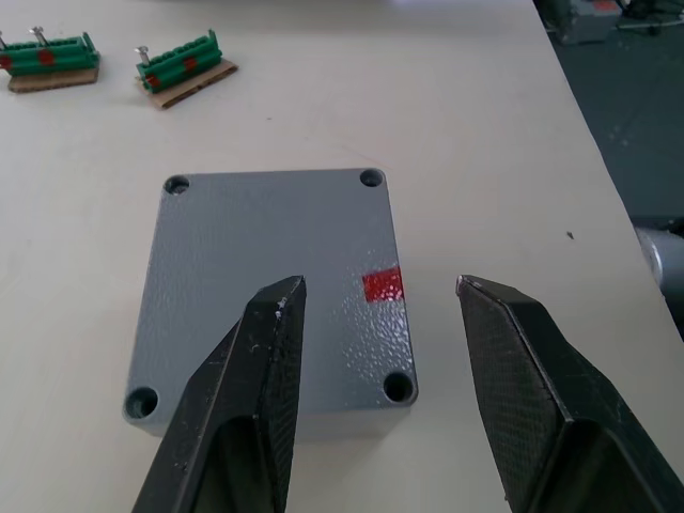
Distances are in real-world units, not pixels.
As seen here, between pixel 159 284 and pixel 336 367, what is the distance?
0.174 feet

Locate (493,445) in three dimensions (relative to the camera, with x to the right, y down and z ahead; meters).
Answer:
(0.028, 0.036, 0.079)

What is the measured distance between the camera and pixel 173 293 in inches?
4.47

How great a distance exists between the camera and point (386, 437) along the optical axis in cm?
14.3

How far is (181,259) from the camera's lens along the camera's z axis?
119 mm

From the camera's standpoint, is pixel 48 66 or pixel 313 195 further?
pixel 48 66

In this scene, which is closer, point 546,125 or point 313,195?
point 313,195

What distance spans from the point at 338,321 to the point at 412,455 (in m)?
0.062

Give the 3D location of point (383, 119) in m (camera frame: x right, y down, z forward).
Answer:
(0.022, -0.074, 0.229)

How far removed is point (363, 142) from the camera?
220 mm

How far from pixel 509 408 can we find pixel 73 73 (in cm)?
27.0

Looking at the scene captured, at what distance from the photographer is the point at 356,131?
22.3cm

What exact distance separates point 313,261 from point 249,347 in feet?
0.183

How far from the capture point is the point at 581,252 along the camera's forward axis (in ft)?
0.630

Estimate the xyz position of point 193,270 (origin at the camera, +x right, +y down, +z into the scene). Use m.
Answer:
(-0.041, 0.004, 0.117)

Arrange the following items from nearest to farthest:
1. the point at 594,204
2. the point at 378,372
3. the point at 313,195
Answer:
1. the point at 378,372
2. the point at 313,195
3. the point at 594,204

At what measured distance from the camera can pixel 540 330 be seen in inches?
2.70

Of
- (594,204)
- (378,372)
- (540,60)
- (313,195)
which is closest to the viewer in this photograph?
(378,372)

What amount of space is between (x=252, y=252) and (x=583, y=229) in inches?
6.33

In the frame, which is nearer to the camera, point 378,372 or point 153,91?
point 378,372

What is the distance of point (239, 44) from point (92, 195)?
0.130 meters

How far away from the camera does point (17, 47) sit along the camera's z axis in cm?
22.1

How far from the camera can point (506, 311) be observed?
0.074m
